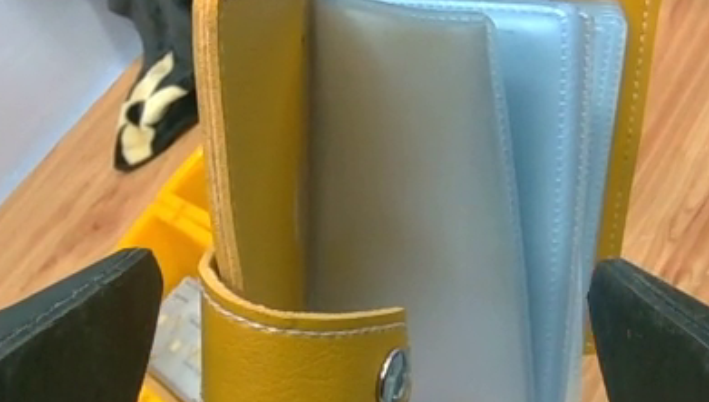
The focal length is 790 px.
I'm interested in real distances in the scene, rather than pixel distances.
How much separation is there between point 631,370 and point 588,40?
5.7 cm

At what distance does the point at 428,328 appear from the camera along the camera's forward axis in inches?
6.43

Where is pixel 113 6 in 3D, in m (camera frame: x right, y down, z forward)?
(-0.260, -0.210, 0.838)

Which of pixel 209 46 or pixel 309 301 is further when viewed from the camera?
pixel 309 301

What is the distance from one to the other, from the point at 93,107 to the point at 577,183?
2.625 ft

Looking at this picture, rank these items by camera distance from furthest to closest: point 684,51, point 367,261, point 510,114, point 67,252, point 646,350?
point 67,252 → point 684,51 → point 367,261 → point 510,114 → point 646,350

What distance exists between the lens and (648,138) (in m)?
0.555

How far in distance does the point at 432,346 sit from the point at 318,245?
32 mm

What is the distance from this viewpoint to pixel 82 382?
0.396 ft

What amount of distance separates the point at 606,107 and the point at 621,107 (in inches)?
0.69

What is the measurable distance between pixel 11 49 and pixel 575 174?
0.787 metres

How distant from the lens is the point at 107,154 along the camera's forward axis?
0.807 m

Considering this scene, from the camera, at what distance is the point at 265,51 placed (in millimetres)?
139

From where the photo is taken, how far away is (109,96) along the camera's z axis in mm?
867

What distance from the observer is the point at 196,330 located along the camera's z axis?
0.601 m

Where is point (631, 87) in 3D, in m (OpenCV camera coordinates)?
(0.067, -0.027, 0.186)

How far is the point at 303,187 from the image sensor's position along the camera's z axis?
0.161 metres

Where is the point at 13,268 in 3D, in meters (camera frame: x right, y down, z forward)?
(-0.330, 0.066, 0.763)

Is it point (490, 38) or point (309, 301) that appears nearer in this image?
point (490, 38)

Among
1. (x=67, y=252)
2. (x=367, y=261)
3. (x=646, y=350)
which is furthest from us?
(x=67, y=252)

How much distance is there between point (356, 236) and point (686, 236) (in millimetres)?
401

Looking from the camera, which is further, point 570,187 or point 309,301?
point 309,301

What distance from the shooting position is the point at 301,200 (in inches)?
6.35
